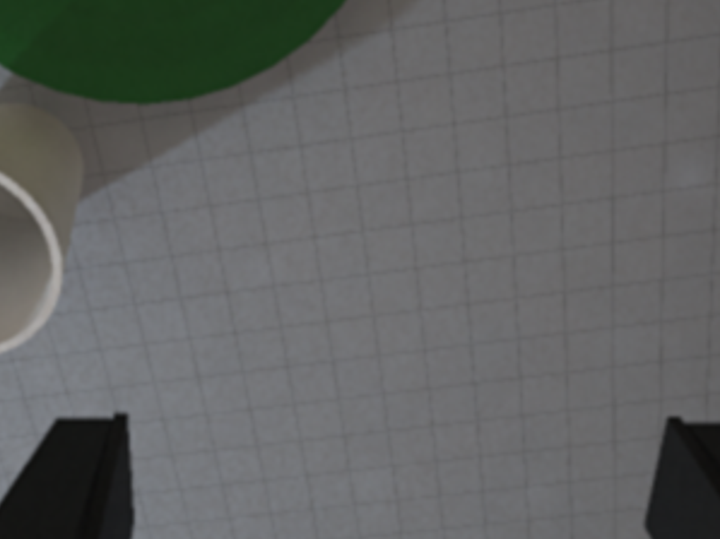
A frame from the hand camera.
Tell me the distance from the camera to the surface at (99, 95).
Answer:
Maybe 35.4 centimeters.
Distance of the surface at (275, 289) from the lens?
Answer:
Close to 41.5 centimeters.
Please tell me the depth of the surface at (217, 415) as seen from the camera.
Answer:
44.2 centimeters from the camera.
